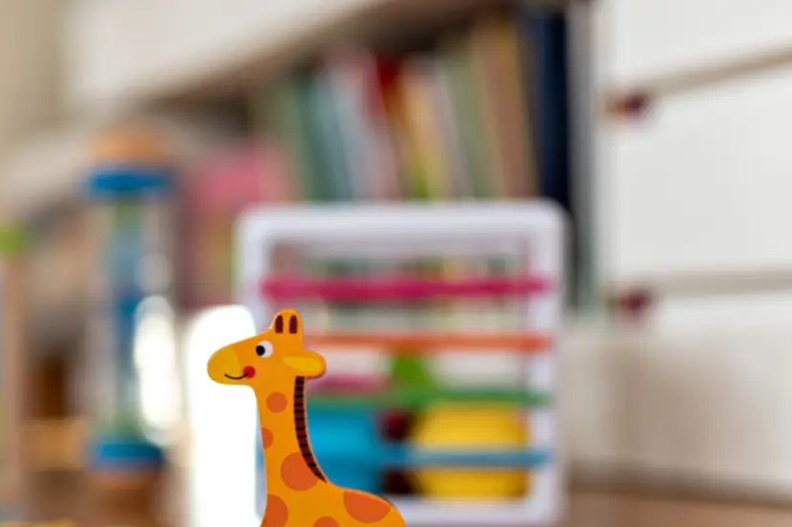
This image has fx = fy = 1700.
the blurred background toy @ 133,316 depth: 0.893 metres.
range to pixel 625,203: 0.824 metres.
which nearer pixel 135,483 vs the orange puzzle piece @ 299,473: The orange puzzle piece @ 299,473.
depth at pixel 698,209: 0.778 metres.
